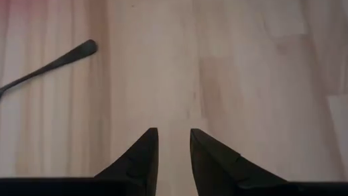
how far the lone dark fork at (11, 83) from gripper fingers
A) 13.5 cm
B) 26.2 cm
B
